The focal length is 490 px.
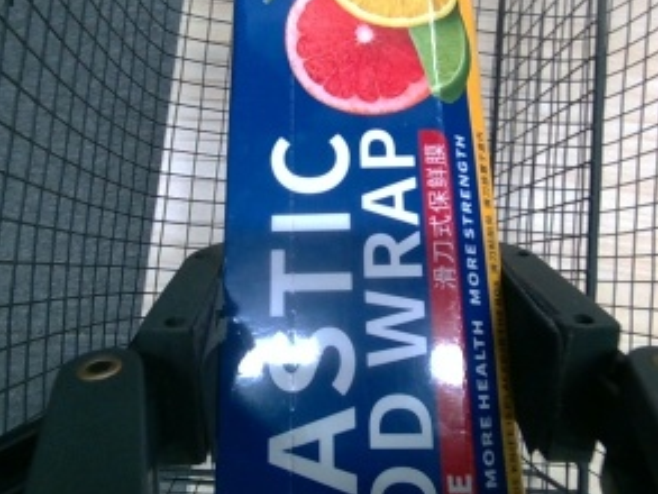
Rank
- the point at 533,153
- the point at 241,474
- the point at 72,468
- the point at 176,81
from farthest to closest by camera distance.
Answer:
1. the point at 533,153
2. the point at 176,81
3. the point at 241,474
4. the point at 72,468

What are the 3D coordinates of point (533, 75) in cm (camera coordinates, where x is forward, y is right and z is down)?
(32.8, 13.5, -11.4)

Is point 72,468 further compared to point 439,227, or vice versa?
point 439,227

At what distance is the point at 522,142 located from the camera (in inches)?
12.85

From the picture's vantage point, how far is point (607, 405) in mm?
71

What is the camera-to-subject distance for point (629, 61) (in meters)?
0.335

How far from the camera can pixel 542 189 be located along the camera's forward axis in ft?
1.071

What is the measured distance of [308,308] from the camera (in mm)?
82

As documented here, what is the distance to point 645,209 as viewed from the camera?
0.331 meters

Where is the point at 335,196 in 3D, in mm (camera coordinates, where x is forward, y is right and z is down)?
(86, 1, -9)

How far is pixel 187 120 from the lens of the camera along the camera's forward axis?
0.303 meters

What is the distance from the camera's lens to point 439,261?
0.084m

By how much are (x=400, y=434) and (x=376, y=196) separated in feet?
0.130

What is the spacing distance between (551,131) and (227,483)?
1.058 feet

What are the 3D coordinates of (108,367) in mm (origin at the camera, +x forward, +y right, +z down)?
(67, -31, 17)

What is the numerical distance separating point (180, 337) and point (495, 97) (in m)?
0.310

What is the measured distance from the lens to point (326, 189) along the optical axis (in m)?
0.086

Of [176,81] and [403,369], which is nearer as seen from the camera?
[403,369]

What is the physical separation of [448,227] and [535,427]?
35 mm

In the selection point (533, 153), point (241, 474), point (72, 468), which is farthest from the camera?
point (533, 153)

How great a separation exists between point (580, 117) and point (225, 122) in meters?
0.233

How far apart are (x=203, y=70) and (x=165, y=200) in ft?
0.283
